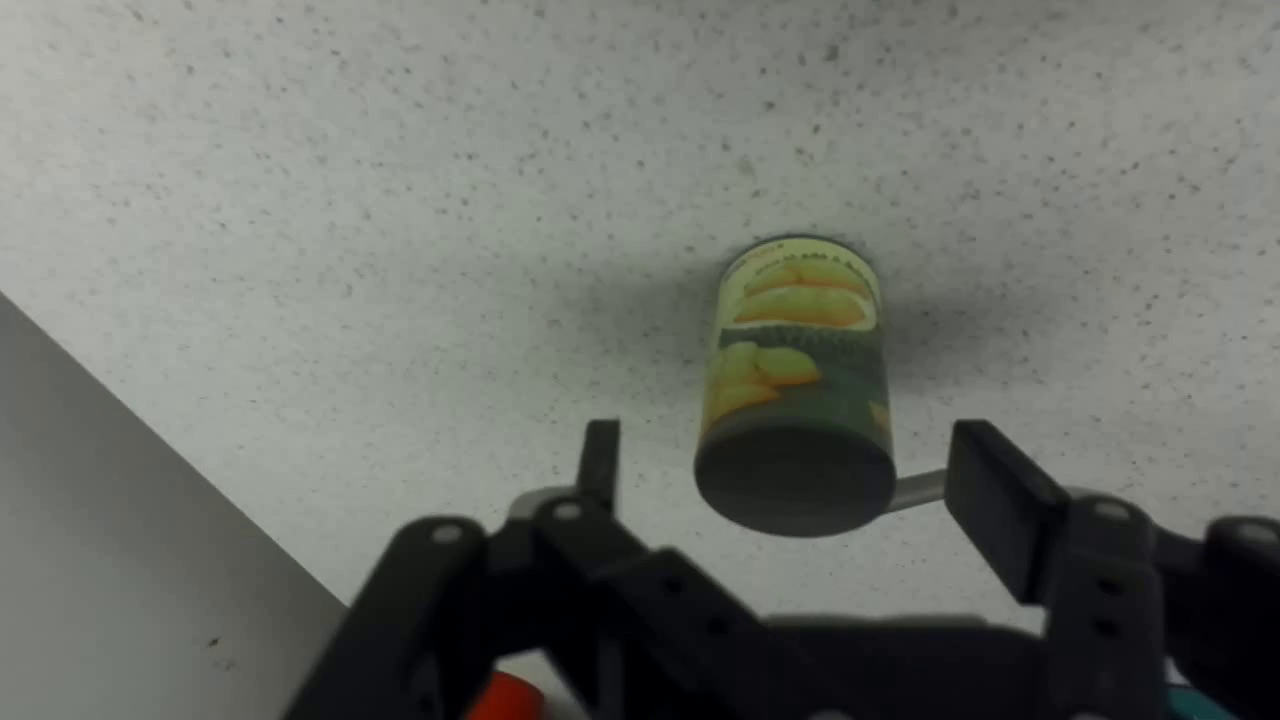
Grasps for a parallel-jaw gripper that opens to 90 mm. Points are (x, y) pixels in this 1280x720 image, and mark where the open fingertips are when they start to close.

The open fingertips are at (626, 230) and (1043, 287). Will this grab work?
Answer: No

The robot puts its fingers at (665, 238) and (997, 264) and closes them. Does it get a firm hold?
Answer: No

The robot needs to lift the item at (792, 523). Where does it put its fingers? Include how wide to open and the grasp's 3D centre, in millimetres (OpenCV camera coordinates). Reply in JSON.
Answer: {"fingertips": [[660, 373], [938, 385]], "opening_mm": 64, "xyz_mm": [36, 4, 173]}

